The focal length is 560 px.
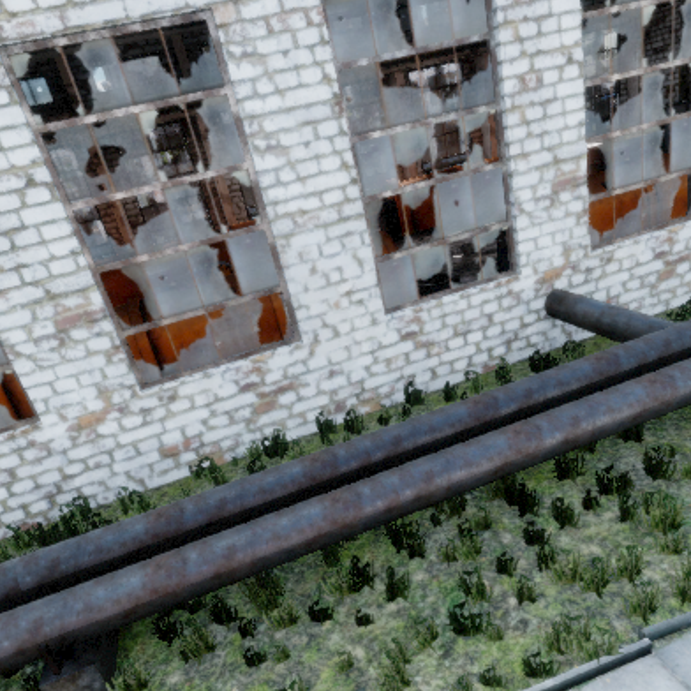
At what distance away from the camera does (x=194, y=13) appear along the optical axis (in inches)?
341

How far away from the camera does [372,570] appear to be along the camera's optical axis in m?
6.72

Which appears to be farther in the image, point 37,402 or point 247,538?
point 37,402

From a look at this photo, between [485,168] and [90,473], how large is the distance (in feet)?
29.1

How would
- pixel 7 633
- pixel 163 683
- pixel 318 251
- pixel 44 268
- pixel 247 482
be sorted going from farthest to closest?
pixel 318 251 → pixel 44 268 → pixel 247 482 → pixel 163 683 → pixel 7 633

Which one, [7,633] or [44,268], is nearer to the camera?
[7,633]

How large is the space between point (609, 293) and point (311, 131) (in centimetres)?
698

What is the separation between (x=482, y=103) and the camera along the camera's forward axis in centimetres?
2865

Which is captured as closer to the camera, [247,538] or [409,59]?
[247,538]

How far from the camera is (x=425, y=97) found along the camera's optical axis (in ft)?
156

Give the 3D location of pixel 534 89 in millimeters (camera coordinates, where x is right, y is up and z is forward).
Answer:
(3333, 4424, 10228)

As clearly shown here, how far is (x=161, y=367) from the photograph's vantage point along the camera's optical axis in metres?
12.5

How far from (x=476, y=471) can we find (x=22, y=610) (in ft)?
16.9

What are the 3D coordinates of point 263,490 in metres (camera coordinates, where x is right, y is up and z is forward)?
(-1.03, -1.87, 7.04)

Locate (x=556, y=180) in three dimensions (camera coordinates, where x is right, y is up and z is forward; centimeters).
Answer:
(398, 304, 1082)

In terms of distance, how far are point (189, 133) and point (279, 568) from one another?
2272 centimetres

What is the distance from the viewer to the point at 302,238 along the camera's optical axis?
32.0ft

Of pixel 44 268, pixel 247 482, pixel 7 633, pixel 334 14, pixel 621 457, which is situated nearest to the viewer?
pixel 7 633

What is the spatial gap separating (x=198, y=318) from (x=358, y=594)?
25.5 ft

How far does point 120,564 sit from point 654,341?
8.00 m

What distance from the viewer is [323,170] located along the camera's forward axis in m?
9.57

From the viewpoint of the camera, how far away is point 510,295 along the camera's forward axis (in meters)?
11.2

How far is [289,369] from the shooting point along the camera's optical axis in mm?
10302
